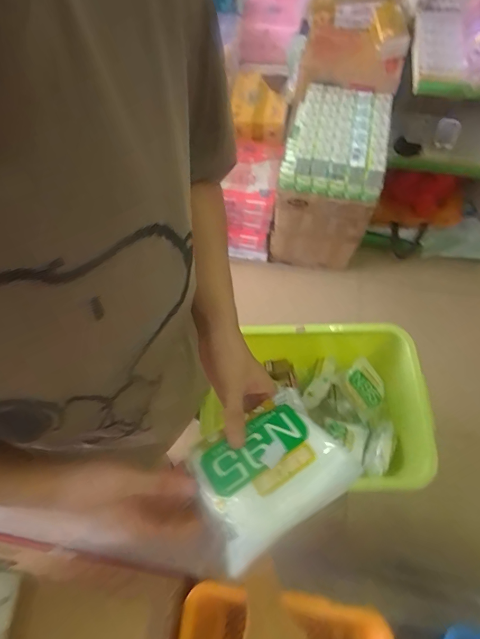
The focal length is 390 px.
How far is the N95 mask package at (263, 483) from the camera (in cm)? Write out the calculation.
Opposite edges: (215, 570), (355, 458)
Real size ≈ 17.4 cm
Size in the image = √((355 − 215)² + (570 − 458)²) = 179 px
Distance = focal length × real size / size in the image = 390 × 17.4 / 179 = 37.9 cm
